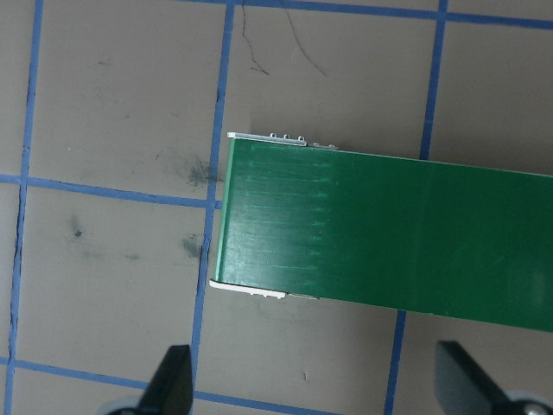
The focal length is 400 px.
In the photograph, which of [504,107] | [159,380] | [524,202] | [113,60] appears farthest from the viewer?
[113,60]

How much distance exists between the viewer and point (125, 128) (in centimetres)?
48.9

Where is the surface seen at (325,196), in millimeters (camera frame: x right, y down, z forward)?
(44, -9, 402)

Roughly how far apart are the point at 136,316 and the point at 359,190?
318mm

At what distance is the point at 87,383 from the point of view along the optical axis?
0.51m

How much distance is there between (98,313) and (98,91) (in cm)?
27.7

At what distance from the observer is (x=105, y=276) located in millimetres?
501

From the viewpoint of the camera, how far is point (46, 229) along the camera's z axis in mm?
505

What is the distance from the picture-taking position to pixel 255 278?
41.1 cm

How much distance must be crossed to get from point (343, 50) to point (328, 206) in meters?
0.19

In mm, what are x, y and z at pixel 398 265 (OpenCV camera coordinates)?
(117, 61, 399)

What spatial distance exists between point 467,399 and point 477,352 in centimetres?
40.2

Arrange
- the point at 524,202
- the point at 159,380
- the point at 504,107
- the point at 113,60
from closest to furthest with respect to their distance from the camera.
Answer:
1. the point at 159,380
2. the point at 524,202
3. the point at 504,107
4. the point at 113,60

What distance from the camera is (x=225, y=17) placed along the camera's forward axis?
1.547 ft

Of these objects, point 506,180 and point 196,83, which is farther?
point 196,83

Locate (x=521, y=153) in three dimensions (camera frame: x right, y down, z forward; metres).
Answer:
(0.271, -0.058, 0.450)

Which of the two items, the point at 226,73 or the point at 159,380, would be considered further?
the point at 226,73

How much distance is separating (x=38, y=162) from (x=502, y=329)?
0.60 m

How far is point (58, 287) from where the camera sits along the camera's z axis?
508mm

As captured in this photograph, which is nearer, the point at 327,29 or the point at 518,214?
the point at 518,214

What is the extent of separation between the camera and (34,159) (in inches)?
19.76

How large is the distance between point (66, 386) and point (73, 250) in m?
0.18

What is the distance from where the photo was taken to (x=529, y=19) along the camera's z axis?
442mm
